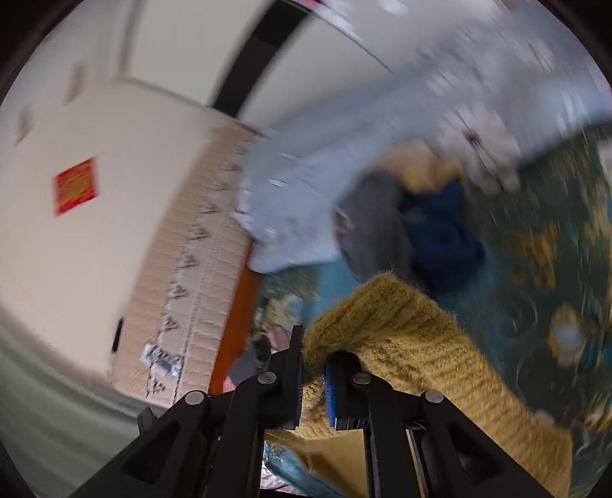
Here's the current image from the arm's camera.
Say whether the spot at (x=246, y=142) is located less than 70 cm from the camera that shot this.
Answer:
No
Work out how far the spot at (x=243, y=88) is from the camera's viewpoint. Use cm.
Answer:
~118.5 cm
The spot at (x=297, y=257) — depth? Use cm.
Answer:
~93.8 cm
Depth reading at the spot at (x=215, y=231)? Use cm.
Answer:
~114.7 cm
the spot at (x=195, y=213) further than 260 cm from cam
Answer:
No
Report the depth value at the spot at (x=430, y=290). Use cm.
Answer:
~43.8 cm
